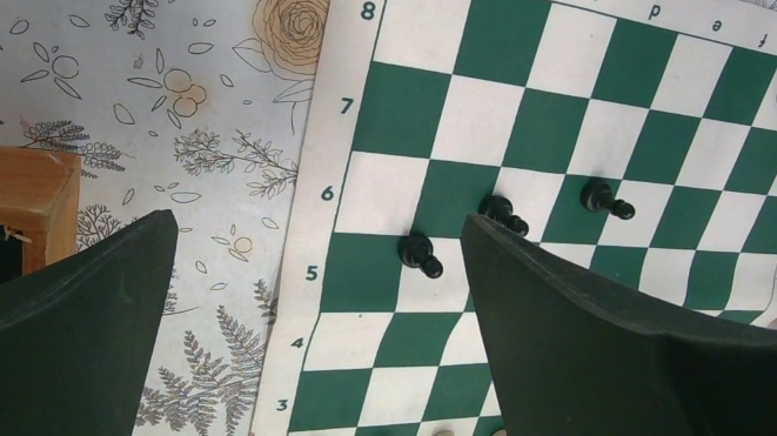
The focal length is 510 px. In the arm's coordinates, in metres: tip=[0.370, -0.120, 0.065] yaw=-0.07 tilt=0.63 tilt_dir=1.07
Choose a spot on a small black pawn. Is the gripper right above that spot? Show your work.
Small black pawn: at (417, 256)
Spot straight below the gripper: (279, 163)
Offset right in the picture ≈ 0.058 m
Offset up in the picture ≈ -0.045 m
Picture right, in the arm's axes = (cos(yaw), sin(yaw)) = (cos(-0.07), sin(-0.07)) = (0.998, -0.070)
Picture up, in the arm's axes = (-sin(yaw), cos(yaw)) = (0.070, 0.998)
Move = offset right × picture right + offset up × picture up = 0.058 × (0.998, -0.070) + (-0.045) × (0.070, 0.998) = (0.055, -0.049) m
New position = tip + move = (0.370, -0.120) + (0.055, -0.049) = (0.425, -0.169) m
Length of the move = √(0.055² + (-0.049)²) = 0.074 m
Lined up (within 0.02 m)? 0.074 ≥ 0.02, so no
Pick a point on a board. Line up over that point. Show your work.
Board: at (531, 71)
Spot straight below the gripper: (279, 163)
Offset right in the picture ≈ 0.110 m
Offset up in the picture ≈ 0.034 m
Picture right, in the arm's axes = (cos(yaw), sin(yaw)) = (cos(-0.07), sin(-0.07)) = (0.998, -0.070)
Picture up, in the arm's axes = (-sin(yaw), cos(yaw)) = (0.070, 0.998)
Move = offset right × picture right + offset up × picture up = 0.110 × (0.998, -0.070) + 0.034 × (0.070, 0.998) = (0.112, 0.026) m
New position = tip + move = (0.370, -0.120) + (0.112, 0.026) = (0.482, -0.094) m
Length of the move = √(0.112² + 0.026²) = 0.115 m
Already lined up (within 0.02 m)? 0.115 ≥ 0.02, so no
